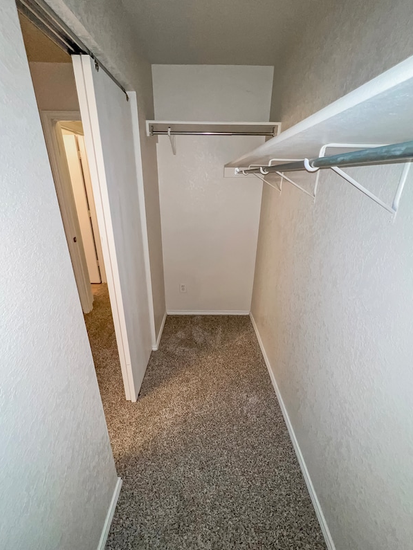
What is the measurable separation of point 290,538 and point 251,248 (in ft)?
7.25

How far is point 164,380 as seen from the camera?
205cm

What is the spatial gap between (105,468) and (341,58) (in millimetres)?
2104

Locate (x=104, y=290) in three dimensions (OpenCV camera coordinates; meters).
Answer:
(-1.45, 0.22, 3.53)

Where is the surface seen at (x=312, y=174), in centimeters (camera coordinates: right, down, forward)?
(57, -54, 136)

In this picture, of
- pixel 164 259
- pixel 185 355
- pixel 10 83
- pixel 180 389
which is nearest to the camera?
pixel 10 83

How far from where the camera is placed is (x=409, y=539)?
2.32ft

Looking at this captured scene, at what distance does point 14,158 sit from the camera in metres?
0.60

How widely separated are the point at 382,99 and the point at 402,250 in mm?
523

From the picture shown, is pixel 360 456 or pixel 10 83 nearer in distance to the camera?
pixel 10 83

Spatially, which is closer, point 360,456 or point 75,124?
point 360,456

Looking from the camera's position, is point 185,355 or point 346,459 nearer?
point 346,459

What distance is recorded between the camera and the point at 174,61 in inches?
80.3

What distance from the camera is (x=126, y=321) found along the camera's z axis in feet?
5.22

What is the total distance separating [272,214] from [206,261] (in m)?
0.91

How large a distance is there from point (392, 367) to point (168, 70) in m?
2.55

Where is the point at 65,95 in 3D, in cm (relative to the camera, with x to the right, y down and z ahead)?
(-117, -148, 208)

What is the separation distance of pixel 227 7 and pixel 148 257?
5.22ft

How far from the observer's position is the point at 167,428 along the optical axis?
166 cm

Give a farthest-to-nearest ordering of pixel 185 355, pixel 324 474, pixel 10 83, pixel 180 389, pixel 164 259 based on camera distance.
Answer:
pixel 164 259
pixel 185 355
pixel 180 389
pixel 324 474
pixel 10 83

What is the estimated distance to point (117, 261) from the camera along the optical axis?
4.65ft

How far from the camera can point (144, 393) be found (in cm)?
192

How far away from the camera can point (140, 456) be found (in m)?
1.48
